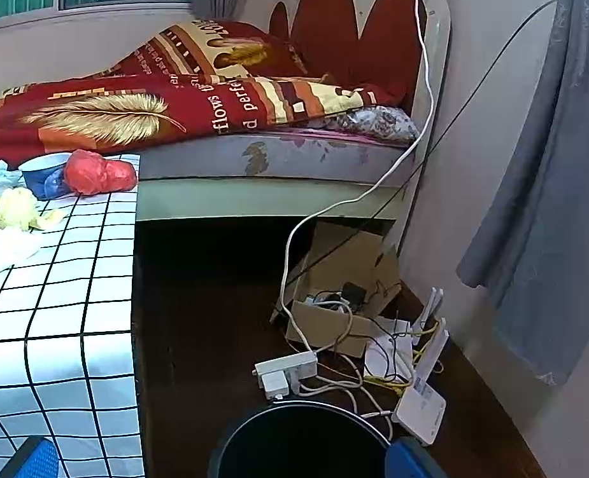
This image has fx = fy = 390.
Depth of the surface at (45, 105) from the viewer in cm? 71.2 centimetres
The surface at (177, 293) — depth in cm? 104.9 centimetres
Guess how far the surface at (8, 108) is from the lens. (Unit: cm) 72.1 centimetres
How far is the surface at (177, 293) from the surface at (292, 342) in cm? 35.6 centimetres
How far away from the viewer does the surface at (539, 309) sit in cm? 52.0 centimetres
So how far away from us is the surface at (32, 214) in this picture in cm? 38.1 centimetres
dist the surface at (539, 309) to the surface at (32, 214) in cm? 71.0 centimetres
